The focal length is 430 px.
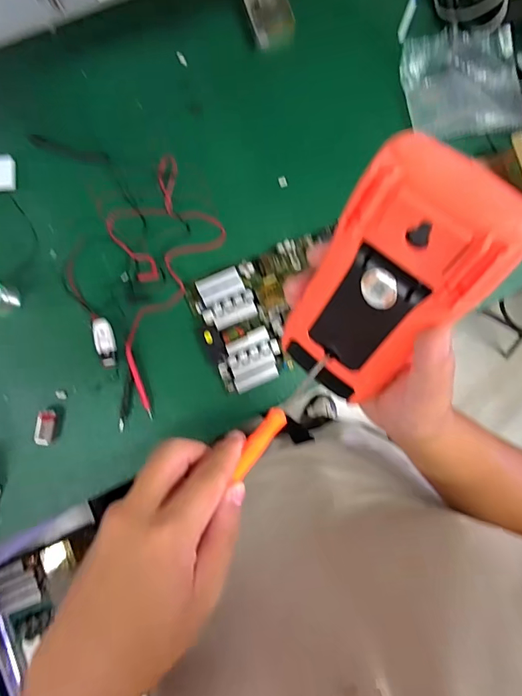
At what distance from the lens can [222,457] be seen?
0.261 m

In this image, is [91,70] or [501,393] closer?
[91,70]

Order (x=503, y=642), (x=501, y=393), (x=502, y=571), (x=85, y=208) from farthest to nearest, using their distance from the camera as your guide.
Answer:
(x=501, y=393) > (x=85, y=208) > (x=502, y=571) > (x=503, y=642)

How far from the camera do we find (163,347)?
0.707m

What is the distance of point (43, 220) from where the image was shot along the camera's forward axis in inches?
28.15

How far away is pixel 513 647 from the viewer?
212mm

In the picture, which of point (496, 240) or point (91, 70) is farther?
point (91, 70)

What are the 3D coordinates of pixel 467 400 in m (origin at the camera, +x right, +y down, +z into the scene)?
(0.764, 0.189, 1.594)

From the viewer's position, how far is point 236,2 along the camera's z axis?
71.4cm

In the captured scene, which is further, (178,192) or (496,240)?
(178,192)

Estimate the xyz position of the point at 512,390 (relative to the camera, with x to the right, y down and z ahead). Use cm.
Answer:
(89.5, 14.6, 152.8)

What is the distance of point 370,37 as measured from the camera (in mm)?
744

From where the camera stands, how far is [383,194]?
19.4 centimetres

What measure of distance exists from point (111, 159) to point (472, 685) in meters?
0.780

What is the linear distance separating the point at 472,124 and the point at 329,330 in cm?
67.1

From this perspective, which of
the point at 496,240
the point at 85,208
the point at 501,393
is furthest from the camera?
the point at 501,393

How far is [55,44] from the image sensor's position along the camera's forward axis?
2.422ft

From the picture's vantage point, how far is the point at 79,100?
2.408ft

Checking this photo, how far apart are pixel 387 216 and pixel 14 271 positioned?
70.3cm

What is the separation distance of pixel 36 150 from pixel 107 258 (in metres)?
0.241

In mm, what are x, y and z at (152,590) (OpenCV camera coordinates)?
(-51, 114, 212)

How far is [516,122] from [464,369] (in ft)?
3.287

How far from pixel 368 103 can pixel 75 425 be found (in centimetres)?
75.2
